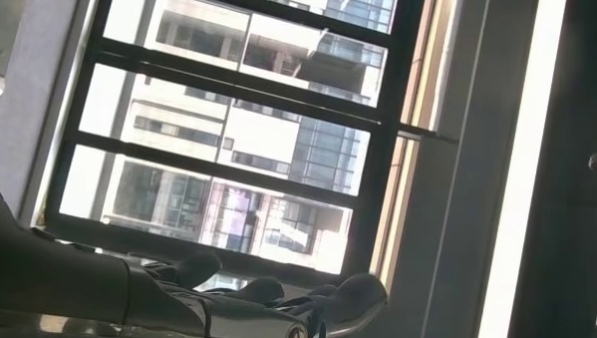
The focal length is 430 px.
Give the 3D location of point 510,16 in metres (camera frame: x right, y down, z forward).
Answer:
(1.291, -0.931, 2.727)

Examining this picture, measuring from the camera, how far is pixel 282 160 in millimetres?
2829

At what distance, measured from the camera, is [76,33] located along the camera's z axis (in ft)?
8.111

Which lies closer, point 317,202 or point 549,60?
point 549,60

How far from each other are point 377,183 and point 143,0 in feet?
6.441

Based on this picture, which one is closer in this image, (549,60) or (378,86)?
(549,60)

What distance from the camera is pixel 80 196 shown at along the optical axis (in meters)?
2.611

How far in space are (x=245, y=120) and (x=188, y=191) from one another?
599mm

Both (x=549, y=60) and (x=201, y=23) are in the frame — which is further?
(x=201, y=23)

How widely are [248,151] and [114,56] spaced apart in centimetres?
107.2

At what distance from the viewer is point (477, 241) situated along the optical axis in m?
2.497

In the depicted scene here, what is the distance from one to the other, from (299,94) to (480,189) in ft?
4.116

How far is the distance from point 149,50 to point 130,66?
167 mm

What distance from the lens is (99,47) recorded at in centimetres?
269.8

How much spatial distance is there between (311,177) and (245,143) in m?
0.489

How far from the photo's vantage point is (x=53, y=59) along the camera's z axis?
233.4cm

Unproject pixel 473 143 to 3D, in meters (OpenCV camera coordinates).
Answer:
(1.023, -0.151, 2.597)

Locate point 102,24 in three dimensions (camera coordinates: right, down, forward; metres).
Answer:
(-1.278, -0.941, 2.712)

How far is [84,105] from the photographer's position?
2677 millimetres

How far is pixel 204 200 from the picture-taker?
2742 millimetres

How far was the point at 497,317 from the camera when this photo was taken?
1.620 meters
